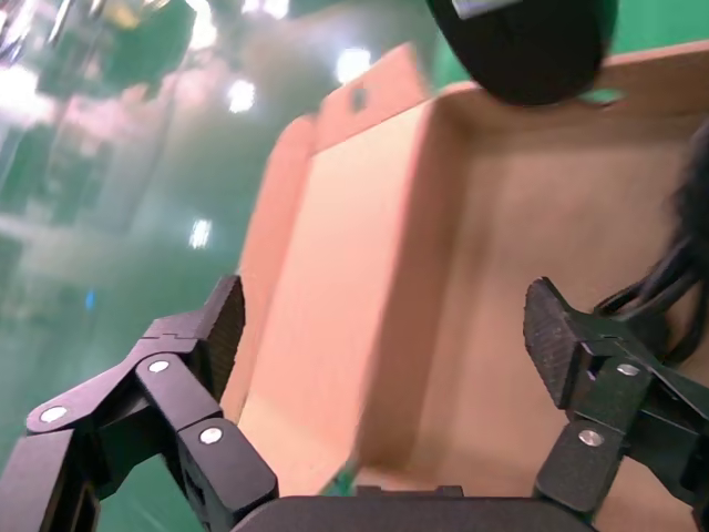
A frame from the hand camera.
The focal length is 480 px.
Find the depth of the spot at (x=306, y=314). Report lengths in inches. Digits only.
14.5

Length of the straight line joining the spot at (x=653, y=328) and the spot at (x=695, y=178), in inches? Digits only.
2.7

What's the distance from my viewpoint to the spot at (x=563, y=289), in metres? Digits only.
0.267

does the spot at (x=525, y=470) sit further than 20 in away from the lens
no

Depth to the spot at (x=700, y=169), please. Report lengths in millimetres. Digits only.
190

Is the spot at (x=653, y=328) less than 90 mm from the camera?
no

